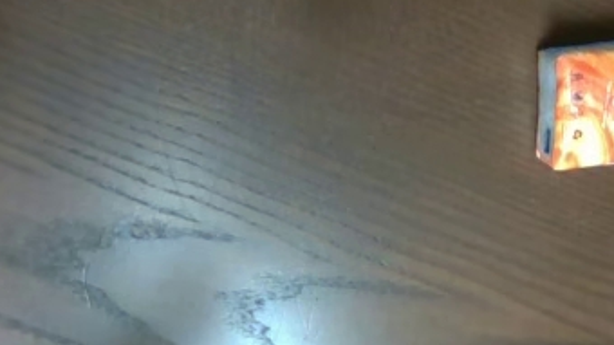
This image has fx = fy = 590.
**Question:** what is distance of the point at x=159, y=203 to the camera
Give it in millimetres.
**Answer:** 282

**Question:** depth from camera for the point at x=40, y=0
Give it in millimetres.
**Answer:** 262

**Question:** Estimate the distance between the camera and the point at x=558, y=206. Give it in millimetres.
**Answer:** 284

